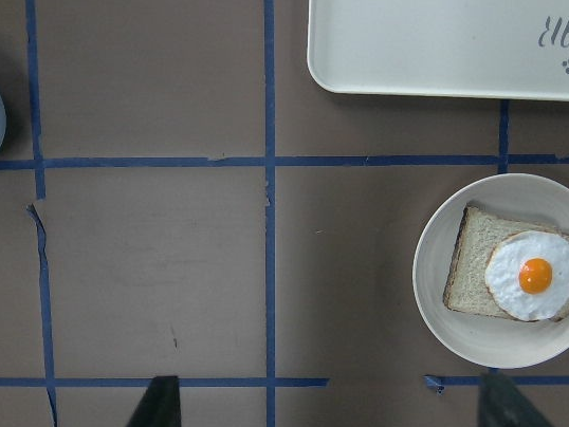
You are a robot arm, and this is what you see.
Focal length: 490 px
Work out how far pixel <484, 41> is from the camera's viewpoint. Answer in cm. approximately 49.2 cm
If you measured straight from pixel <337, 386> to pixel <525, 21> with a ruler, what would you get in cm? approximately 42.7 cm
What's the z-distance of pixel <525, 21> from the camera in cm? approximately 48.9 cm
